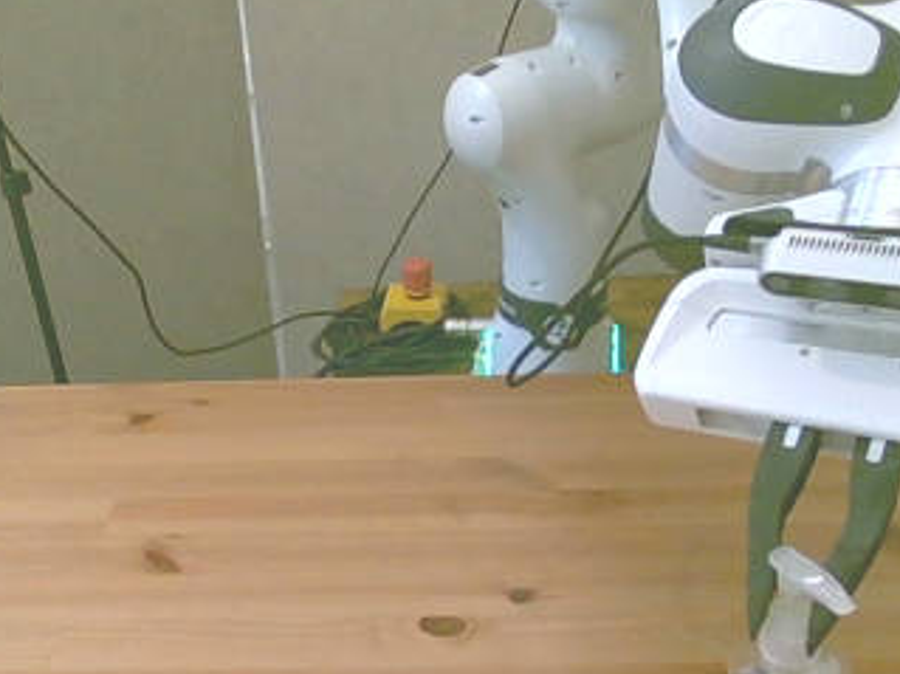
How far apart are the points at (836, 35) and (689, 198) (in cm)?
10.8
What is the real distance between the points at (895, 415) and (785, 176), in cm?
14.9
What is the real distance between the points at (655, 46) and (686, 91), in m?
0.160
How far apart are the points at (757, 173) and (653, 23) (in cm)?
18.5
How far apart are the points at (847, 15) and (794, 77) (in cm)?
4.5
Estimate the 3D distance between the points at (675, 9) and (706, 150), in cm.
17.8
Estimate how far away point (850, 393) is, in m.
0.503
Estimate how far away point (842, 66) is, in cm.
52.3
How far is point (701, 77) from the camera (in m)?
0.547
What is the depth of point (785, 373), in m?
0.520
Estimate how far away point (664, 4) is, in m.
0.694
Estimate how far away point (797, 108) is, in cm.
53.0
